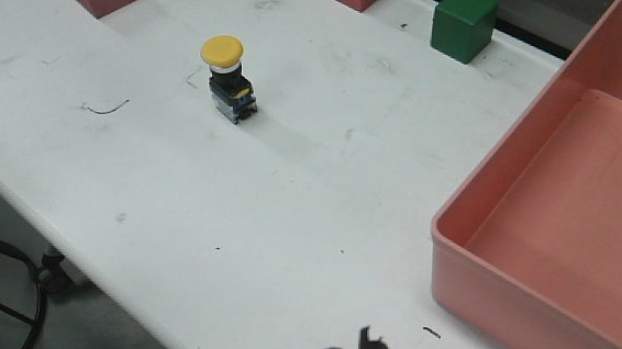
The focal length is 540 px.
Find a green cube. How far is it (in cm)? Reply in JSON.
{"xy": [465, 17], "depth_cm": 54.2}
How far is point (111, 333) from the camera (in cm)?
123.8
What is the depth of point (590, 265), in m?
0.446
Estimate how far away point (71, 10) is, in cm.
63.5
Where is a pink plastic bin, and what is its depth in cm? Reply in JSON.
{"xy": [567, 241], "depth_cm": 45.8}
